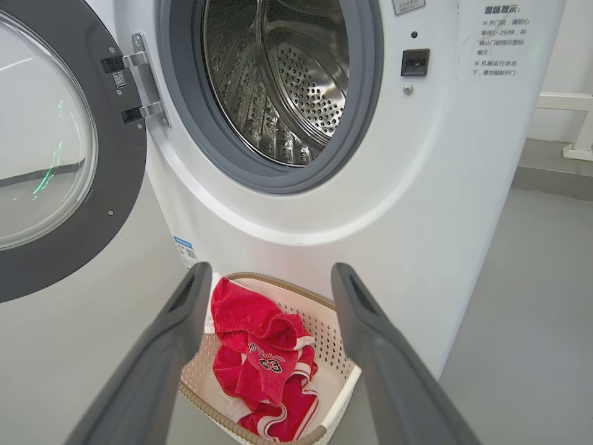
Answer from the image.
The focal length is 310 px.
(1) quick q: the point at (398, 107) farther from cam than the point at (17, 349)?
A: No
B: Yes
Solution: A
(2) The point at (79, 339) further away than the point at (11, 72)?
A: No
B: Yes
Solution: B
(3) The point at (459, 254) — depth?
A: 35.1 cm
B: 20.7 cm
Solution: A
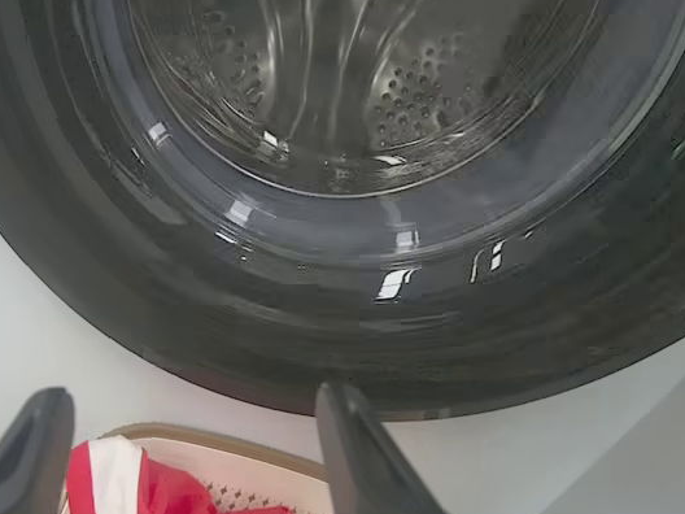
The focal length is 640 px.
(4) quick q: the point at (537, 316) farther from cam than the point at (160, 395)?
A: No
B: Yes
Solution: A
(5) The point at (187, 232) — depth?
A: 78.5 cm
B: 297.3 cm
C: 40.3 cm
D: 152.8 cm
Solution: C
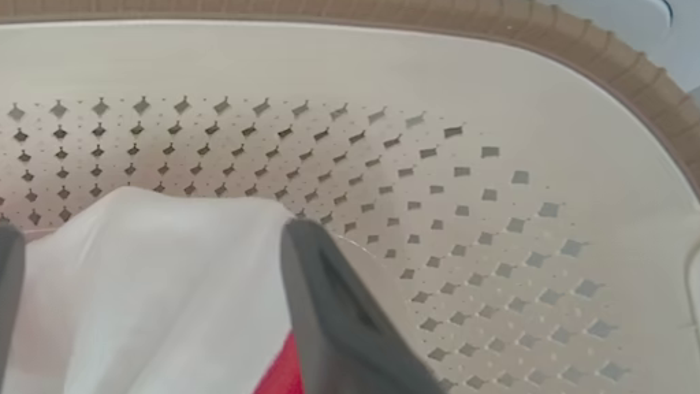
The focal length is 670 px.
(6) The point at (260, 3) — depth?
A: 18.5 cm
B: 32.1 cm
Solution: A
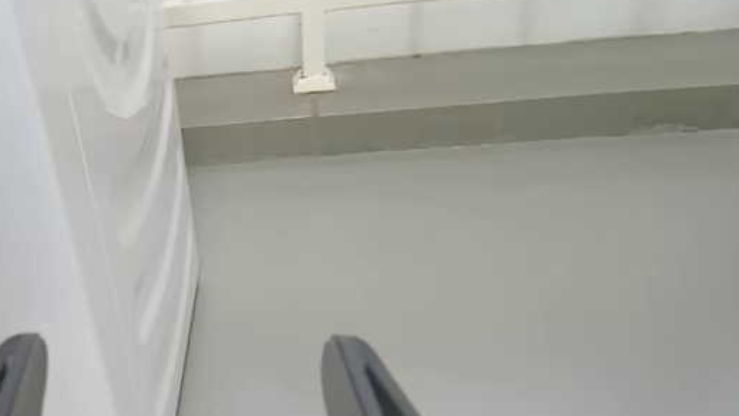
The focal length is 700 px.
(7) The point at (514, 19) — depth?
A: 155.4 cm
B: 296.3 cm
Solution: A
